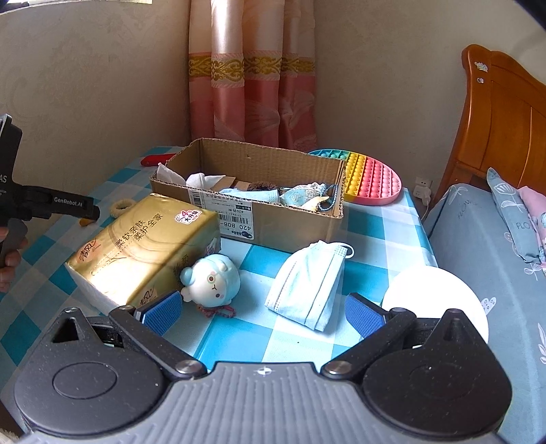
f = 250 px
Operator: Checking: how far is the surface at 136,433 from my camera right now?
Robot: 3.2 centimetres
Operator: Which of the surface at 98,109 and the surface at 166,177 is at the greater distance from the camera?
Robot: the surface at 98,109
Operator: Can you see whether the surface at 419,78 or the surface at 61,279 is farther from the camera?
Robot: the surface at 419,78
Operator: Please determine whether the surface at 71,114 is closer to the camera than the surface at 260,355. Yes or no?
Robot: no
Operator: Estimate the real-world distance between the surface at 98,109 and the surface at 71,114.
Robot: 6.4 centimetres
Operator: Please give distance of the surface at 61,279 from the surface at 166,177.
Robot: 18.6 centimetres
